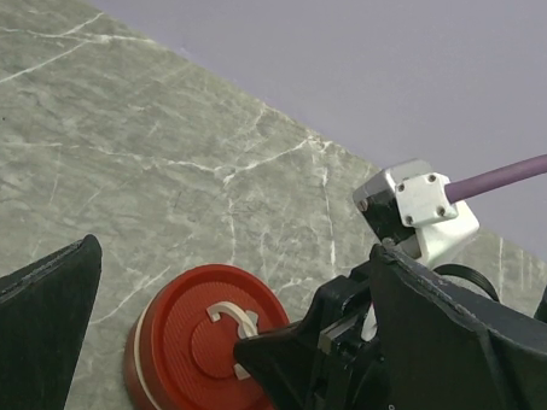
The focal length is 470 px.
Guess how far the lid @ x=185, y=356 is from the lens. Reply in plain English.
I'd estimate 31.7 centimetres.
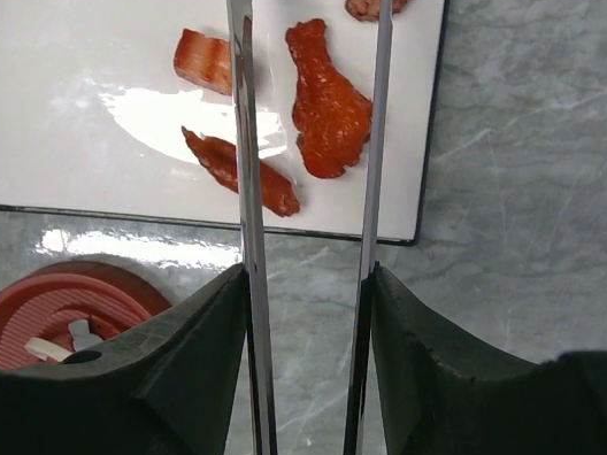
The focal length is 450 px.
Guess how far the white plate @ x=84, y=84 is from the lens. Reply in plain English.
I'd estimate 22.2 centimetres.
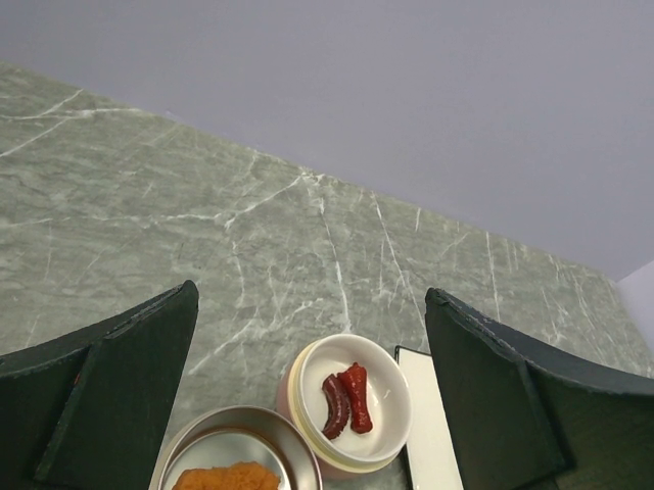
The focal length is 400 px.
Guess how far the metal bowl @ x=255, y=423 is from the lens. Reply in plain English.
I'd estimate 30.7 centimetres.
